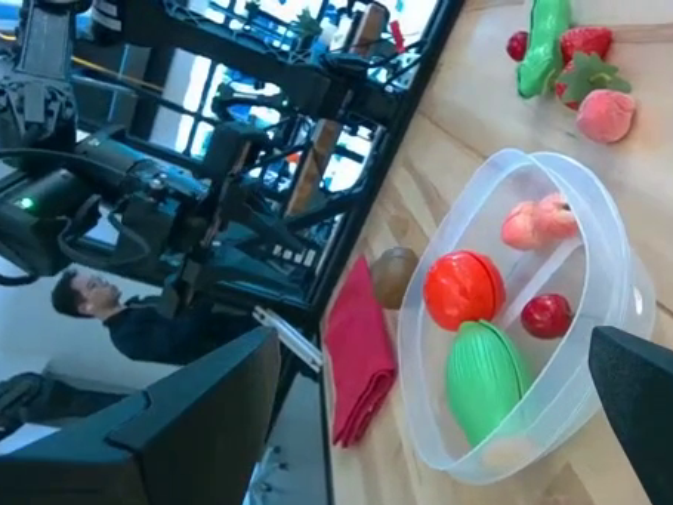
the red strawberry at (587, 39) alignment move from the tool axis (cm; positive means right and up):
11, 8
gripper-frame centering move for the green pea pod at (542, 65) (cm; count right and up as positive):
9, 7
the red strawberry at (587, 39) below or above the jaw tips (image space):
above
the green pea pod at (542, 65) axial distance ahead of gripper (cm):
28
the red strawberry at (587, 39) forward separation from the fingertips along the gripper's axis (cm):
25
